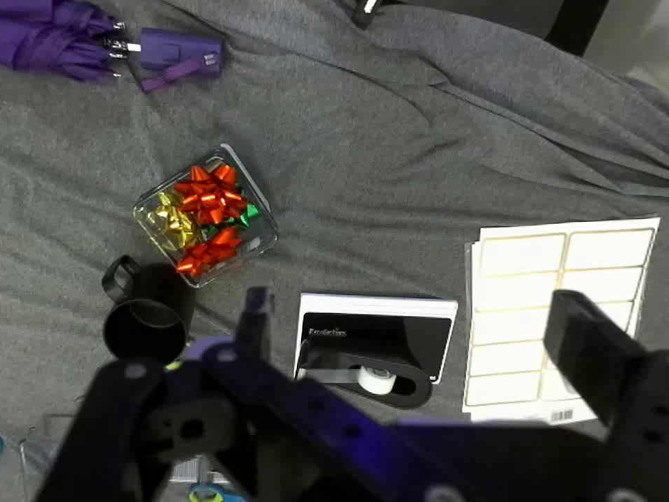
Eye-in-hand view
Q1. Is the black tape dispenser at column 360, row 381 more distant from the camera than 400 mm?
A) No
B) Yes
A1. B) Yes

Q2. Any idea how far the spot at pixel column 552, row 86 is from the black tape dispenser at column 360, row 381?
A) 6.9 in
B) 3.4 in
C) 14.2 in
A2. C) 14.2 in

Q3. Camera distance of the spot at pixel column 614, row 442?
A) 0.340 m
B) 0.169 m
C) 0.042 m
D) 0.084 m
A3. D) 0.084 m

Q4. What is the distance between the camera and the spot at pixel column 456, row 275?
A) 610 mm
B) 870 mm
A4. A) 610 mm

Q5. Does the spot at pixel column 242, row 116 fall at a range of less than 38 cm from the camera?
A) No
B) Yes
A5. A) No

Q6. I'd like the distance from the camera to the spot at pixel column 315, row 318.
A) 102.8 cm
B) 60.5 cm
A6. B) 60.5 cm

